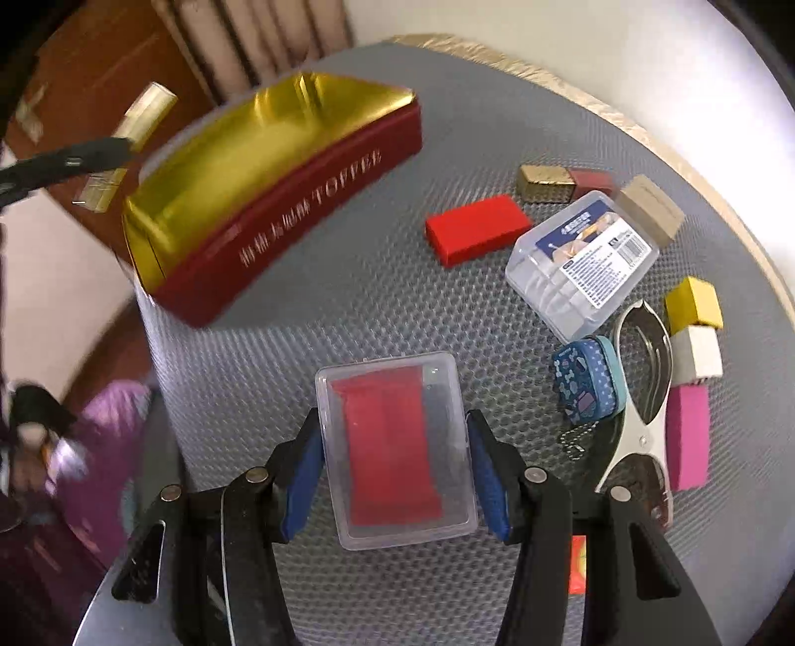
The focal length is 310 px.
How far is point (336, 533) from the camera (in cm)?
12.4
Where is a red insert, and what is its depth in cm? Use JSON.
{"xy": [393, 490], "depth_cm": 9.7}
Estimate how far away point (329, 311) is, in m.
0.167
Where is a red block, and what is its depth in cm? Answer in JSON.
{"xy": [467, 232], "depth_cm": 16.0}
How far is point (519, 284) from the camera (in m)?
0.148
